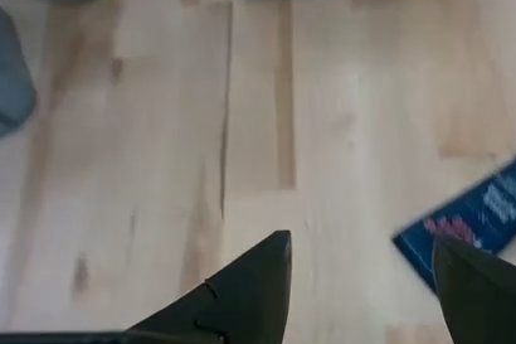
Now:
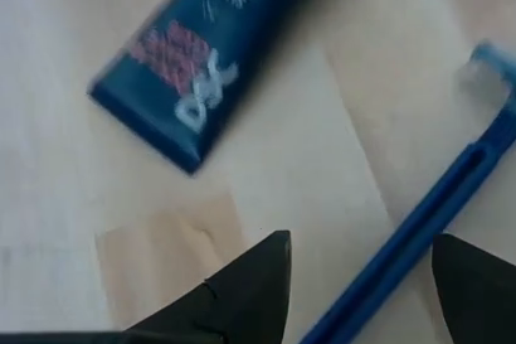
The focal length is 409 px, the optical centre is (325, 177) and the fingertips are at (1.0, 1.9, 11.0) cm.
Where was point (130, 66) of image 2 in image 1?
[421, 231]
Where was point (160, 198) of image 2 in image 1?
[425, 315]
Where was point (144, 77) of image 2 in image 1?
[431, 241]
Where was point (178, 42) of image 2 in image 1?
[457, 227]
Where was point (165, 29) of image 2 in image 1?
[451, 217]
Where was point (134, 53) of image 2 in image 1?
[426, 224]
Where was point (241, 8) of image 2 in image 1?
[504, 223]
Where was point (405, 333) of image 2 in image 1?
out of view
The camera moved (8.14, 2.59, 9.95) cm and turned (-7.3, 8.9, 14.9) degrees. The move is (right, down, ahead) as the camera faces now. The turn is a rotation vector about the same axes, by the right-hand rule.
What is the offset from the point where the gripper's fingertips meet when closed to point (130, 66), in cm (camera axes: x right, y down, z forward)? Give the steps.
Same point in image 1: (421, 231)
Lens distortion: small
Without the rotation = (421, 231) rotated by (7.3, -8.9, -14.9) degrees = (360, 161)
Disparity in x = 360 - 130 = 230 px
Pixels from centre = 360 - 325 = 35 px
Depth = (focal length · move right - pixels from centre · move ahead) / disparity = (409 · 8.14 - 35 · 9.95) / 230 = (3329.26 - 348.25) / 230 = 2981.01 / 230 = 13.0 cm
Right of the camera = (x - centre x) · depth / focal length = (130 - 325) · 13.0 / 409 = -6.2 cm
Down from the camera = (y - centre y) · depth / focal length = (66 - 177) · 13.0 / 409 = -3.5 cm
Offset = (right, down, depth) - fingertips = (-6.2, -3.5, 13.0) - (1.0, 1.9, 11.0) = (-7.2, -5.4, 2.0) cm
Between the fingers? no
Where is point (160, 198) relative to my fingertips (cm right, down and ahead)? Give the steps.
Same point in image 1: (425, 315)
Lens distortion: small
Without the rotation = (425, 315) rotated by (7.3, -8.9, -14.9) degrees = (382, 236)
Disparity in x = 382 - 160 = 222 px
Pixels from centre = 382 - 325 = 57 px
Depth = (focal length · move right - pixels from centre · move ahead) / disparity = (409 · 8.14 - 57 · 9.95) / 222 = (3329.26 - 567.15) / 222 = 2762.11 / 222 = 12.4 cm
Right of the camera = (x - centre x) · depth / focal length = (160 - 325) · 12.4 / 409 = -5.0 cm
Down from the camera = (y - centre y) · depth / focal length = (198 - 177) · 12.4 / 409 = 0.6 cm
Offset = (right, down, depth) - fingertips = (-5.0, 0.6, 12.4) - (1.0, 1.9, 11.0) = (-6.0, -1.3, 1.4) cm
Between the fingers? no
